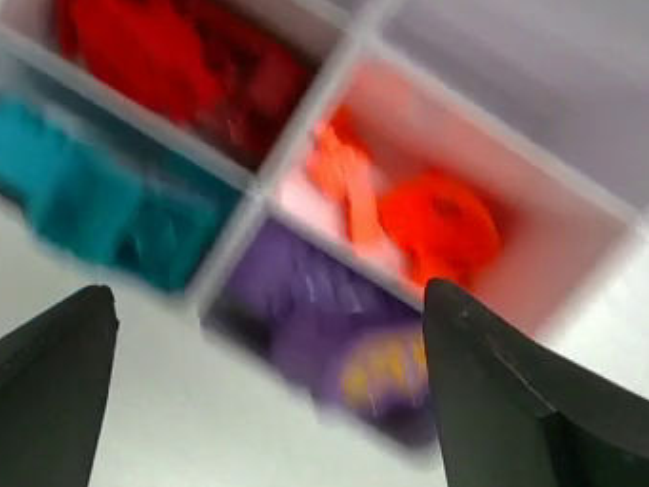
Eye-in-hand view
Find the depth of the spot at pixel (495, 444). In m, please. around 0.099 m
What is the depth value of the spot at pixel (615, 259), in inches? around 8.6 in
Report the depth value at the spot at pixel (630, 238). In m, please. around 0.213 m
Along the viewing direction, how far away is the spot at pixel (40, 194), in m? around 0.226 m
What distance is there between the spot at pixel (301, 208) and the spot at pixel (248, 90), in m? around 0.076 m
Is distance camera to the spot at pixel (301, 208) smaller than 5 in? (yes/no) no
